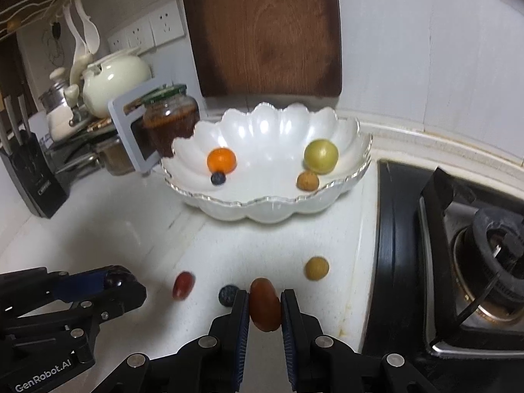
(1) Is the width of the tan round fruit at (x=316, y=268) greater than 5.5 cm?
Options: No | Yes
Solution: No
(2) To place the tan round fruit at (x=316, y=268) at the blueberry, which direction across the image would it travel, left or right?
Options: left | right
Solution: left
(3) Answer right or left: where is the tan round fruit at (x=316, y=268) relative to the red oval fruit at (x=182, y=285) in the photo?
Options: left | right
Solution: right
(4) In the picture, would the reddish-brown oval fruit at (x=264, y=308) be moved right or left to get to the red oval fruit at (x=182, y=285)?
Options: right | left
Solution: left
